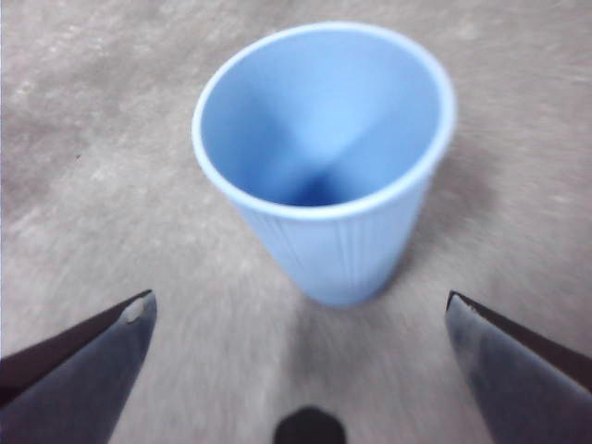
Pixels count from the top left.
- which is nearer, pixel (45, 275) or pixel (344, 358)
Use a full sentence.
- Between pixel (45, 275) and pixel (344, 358), the lens is nearest to pixel (344, 358).
- If I drew a straight line from pixel (455, 350) to pixel (46, 277), how long would it be (centimeters)? Use a full sentence.
- A straight line from pixel (455, 350) to pixel (46, 277) would be 22.3 centimeters long.
- What distance separates pixel (29, 88) from the camera (centimeters)? Use a full sentence.
- Pixel (29, 88) is at a depth of 33.6 centimeters.
- Is the separation between pixel (46, 277) and the camera under 11 centimeters? (Y/N)
- N.
- What's the difference between how far pixel (90, 272) is and how far pixel (455, 350) is from the camera (centimeters)? Use a full sentence.
- The depth of pixel (90, 272) exceeds that of pixel (455, 350) by 11.1 centimeters.
- Could you check if pixel (468, 252) is closer to the camera than 9 centimeters? (Y/N)
- N.
- Based on this photo, what's the distance between pixel (45, 275) and pixel (468, 252) (centimeters)? Use a full sentence.
- distance from pixel (45, 275) to pixel (468, 252) is roughly 23.3 centimeters
- How far from pixel (90, 272) is pixel (344, 358) (centimeters)? Use a full sentence.
- The distance separating pixel (344, 358) and pixel (90, 272) is roughly 15.0 centimeters.
